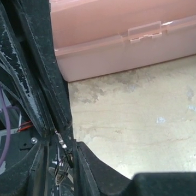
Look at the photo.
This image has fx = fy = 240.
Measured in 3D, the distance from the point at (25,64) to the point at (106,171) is 2.5 inches.
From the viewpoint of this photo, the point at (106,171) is 3.6 inches away.
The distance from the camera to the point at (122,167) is 17.4 inches.
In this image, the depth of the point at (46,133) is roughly 5.1 inches.
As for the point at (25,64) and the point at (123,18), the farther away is the point at (123,18).
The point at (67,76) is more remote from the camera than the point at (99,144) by 4.4 inches.
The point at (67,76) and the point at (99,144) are 7.9 inches apart.
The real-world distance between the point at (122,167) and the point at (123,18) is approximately 11.5 inches.
